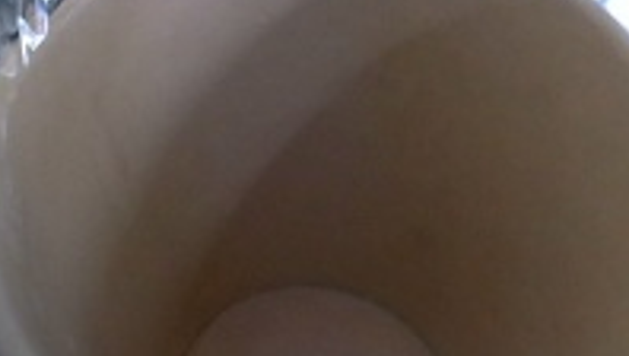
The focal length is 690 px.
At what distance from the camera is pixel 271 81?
0.364 ft

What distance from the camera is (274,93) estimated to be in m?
0.114

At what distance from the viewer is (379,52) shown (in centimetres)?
10.7

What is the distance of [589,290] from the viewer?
0.294 feet

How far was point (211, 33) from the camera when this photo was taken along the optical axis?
0.097 m

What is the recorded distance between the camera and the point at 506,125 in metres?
0.100

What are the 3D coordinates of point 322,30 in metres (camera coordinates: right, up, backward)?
(0.001, 0.022, -0.104)

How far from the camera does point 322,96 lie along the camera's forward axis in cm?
11.7

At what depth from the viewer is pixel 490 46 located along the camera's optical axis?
96 millimetres

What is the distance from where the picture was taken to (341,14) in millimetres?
102
